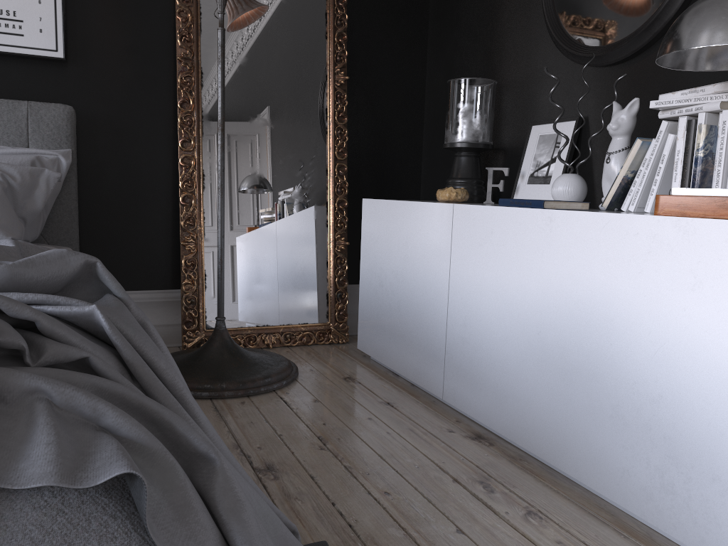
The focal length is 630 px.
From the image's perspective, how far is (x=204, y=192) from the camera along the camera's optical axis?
3469 millimetres

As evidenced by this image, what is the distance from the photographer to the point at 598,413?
190 cm

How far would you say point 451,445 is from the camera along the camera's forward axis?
2.34 m

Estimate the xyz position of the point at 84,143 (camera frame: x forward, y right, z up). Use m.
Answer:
(3.32, -1.47, 0.75)

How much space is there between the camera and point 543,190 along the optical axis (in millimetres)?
2920

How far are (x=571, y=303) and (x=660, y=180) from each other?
51 cm

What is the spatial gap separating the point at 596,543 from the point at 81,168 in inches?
117

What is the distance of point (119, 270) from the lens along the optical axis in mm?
3479

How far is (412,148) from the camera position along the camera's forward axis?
4099 millimetres

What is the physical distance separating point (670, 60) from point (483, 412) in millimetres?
1371

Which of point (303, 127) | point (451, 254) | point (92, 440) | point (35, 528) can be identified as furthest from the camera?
point (303, 127)

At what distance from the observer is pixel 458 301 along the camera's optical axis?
2.58m

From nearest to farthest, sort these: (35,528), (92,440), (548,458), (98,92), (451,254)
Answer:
(35,528) < (92,440) < (548,458) < (451,254) < (98,92)

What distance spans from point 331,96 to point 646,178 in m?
2.12

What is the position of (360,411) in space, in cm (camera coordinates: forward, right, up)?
(267, -1, -53)

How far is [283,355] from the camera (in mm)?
3512

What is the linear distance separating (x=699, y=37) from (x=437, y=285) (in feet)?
4.73

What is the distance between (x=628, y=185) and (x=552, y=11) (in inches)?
46.5

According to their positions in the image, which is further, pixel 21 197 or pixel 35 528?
pixel 21 197

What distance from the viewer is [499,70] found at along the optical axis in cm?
336

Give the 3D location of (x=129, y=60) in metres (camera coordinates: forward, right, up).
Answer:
(3.34, -1.25, 1.20)

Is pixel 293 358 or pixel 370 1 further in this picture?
pixel 370 1

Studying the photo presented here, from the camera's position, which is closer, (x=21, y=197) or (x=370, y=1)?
(x=21, y=197)
